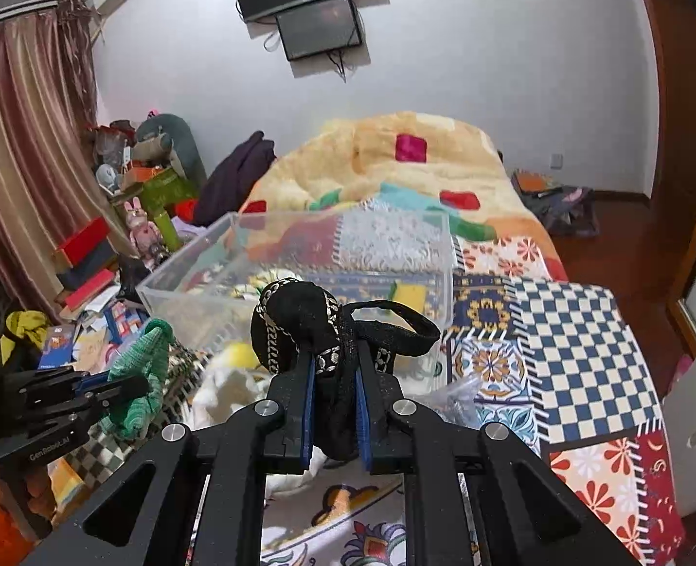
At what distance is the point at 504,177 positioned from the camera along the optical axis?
0.678 metres

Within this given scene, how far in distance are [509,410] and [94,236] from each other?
139.2 centimetres

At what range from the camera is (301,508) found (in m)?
0.138

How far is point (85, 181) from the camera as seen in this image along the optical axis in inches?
49.24

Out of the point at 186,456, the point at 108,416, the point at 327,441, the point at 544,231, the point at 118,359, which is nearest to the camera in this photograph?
the point at 186,456

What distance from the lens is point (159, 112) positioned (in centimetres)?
145.9

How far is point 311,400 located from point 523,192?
1.490 meters

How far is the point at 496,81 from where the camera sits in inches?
45.31

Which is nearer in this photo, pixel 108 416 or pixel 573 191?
pixel 108 416

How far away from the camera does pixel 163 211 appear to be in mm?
1019

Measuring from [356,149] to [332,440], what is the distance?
77.3cm

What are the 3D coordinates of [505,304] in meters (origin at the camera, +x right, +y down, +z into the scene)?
(0.151, 0.021, 0.260)

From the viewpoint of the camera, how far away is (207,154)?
1.650m

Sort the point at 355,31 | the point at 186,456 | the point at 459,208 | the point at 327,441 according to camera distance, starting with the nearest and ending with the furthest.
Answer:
the point at 186,456, the point at 327,441, the point at 459,208, the point at 355,31

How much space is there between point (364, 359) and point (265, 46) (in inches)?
68.47

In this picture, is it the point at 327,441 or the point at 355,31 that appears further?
the point at 355,31

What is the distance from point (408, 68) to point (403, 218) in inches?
51.69

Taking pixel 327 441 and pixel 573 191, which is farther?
pixel 573 191

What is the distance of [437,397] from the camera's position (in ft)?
0.514

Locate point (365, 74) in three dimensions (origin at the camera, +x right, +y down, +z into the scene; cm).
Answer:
(10.8, -105.8, 126.3)

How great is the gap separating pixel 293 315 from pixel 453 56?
1616 mm

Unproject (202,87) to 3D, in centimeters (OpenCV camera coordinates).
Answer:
(-85.1, -116.3, 135.7)

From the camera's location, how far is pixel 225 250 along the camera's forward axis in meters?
0.337
